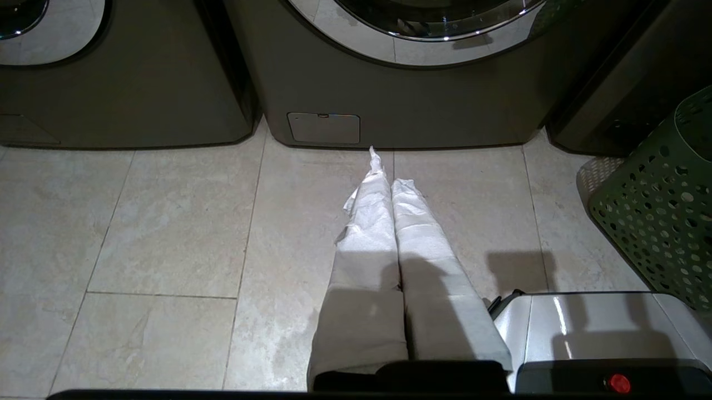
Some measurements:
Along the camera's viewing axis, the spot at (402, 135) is 85.0 cm out.
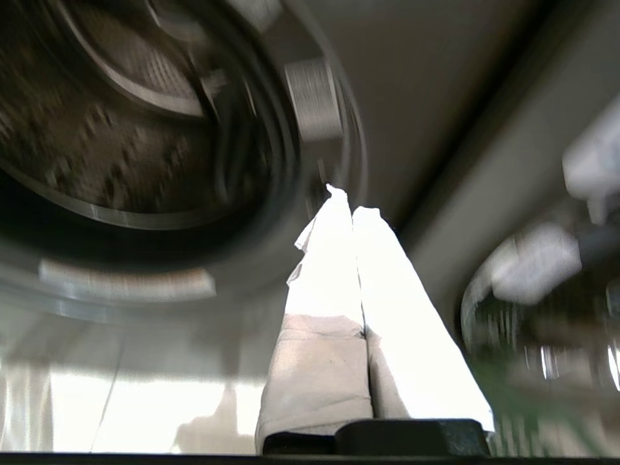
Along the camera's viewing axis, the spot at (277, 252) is 51.8 cm out.
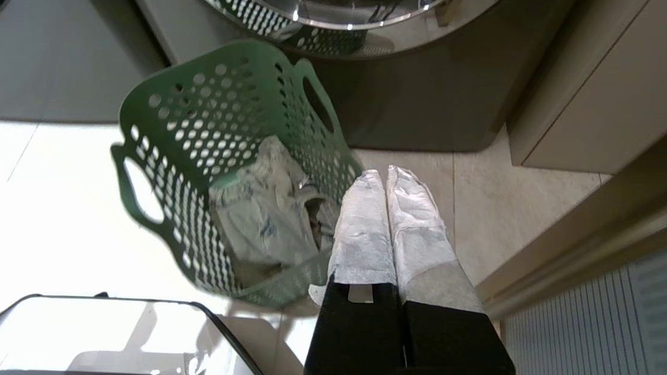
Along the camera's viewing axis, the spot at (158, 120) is 68.8 cm out.
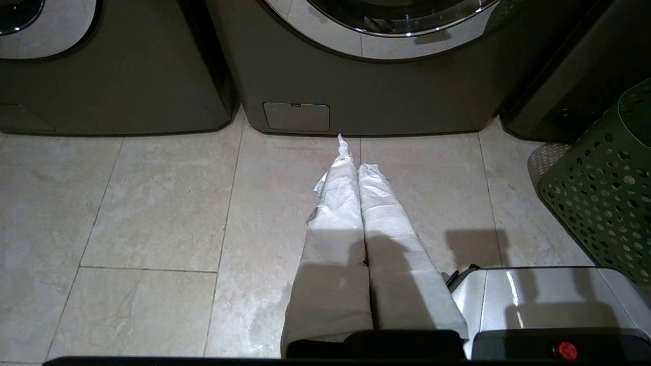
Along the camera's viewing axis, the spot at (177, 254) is 78.5 cm out.
